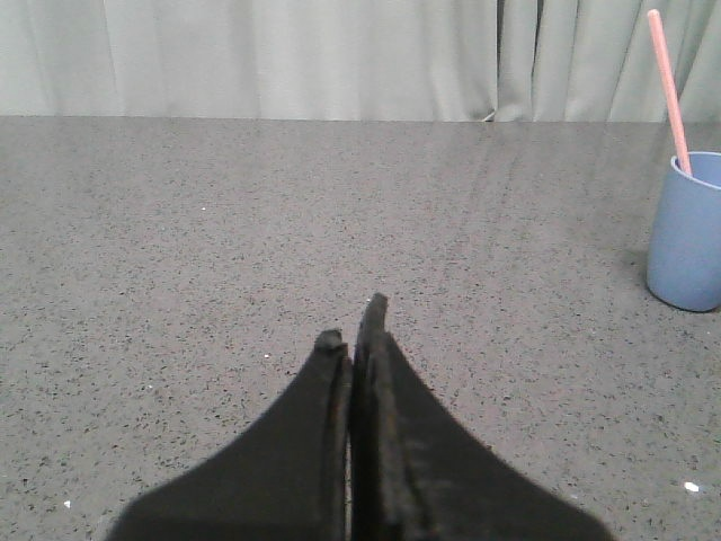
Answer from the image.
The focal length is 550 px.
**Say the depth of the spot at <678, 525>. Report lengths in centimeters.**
27.2 cm

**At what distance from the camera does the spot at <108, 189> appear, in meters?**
0.568 m

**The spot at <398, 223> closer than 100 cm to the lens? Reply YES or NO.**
YES

